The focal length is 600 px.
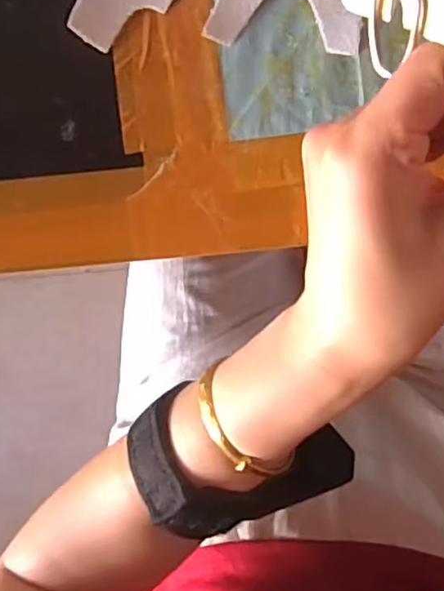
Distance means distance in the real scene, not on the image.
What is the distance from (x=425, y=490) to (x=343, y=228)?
247mm

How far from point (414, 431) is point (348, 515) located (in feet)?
0.25

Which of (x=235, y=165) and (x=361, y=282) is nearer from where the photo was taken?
(x=361, y=282)

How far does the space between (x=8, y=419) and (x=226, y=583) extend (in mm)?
855

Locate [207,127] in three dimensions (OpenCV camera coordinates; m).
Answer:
(-0.006, -0.080, 0.284)

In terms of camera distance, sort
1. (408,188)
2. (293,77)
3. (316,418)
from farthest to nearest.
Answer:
1. (293,77)
2. (316,418)
3. (408,188)

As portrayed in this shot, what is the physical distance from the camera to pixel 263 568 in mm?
364

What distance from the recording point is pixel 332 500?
14.45 inches

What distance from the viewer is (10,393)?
1.14 meters

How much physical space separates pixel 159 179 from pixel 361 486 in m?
0.22

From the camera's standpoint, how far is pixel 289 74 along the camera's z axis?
275 mm

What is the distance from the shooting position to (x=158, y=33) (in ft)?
0.94

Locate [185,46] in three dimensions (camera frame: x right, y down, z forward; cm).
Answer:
(-1.6, -11.9, 28.4)

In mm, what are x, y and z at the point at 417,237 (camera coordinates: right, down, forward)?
(62, -18, 183)

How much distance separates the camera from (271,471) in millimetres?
254

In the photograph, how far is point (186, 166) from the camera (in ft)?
0.95

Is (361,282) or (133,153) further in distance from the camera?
(133,153)

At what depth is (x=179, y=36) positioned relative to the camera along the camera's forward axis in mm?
284

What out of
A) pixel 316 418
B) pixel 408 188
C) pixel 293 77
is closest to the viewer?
pixel 408 188

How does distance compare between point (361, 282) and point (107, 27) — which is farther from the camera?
point (107, 27)

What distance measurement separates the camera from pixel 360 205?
17.9cm

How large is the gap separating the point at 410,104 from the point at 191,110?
14.0cm

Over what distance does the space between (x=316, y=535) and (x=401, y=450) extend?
80 mm
